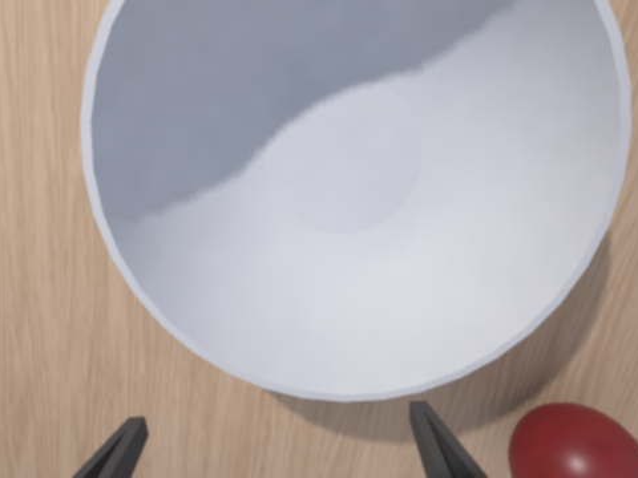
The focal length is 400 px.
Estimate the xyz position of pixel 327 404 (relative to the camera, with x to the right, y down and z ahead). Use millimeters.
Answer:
(5, 86, 208)

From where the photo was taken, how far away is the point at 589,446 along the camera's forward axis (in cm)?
16.6

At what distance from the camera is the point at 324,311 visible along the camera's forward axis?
17.0 cm

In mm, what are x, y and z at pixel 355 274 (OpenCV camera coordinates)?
(16, 15, 177)

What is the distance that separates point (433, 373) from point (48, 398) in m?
0.194

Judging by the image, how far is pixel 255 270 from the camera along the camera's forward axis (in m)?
0.169

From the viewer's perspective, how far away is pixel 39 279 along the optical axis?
0.187 metres

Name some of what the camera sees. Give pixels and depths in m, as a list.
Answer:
- ball (574, 445): 0.168 m
- bowl (354, 177): 0.170 m

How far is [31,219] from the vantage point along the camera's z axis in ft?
0.587

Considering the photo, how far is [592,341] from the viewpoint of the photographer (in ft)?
0.651

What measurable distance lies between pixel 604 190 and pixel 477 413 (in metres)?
0.136

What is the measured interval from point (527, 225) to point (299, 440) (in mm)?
157

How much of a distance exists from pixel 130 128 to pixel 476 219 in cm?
13.2

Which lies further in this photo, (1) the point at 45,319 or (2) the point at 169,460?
(2) the point at 169,460

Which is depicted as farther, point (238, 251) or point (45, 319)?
point (45, 319)

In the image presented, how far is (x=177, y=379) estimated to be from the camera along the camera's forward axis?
203 millimetres

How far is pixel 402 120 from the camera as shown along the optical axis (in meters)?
0.164
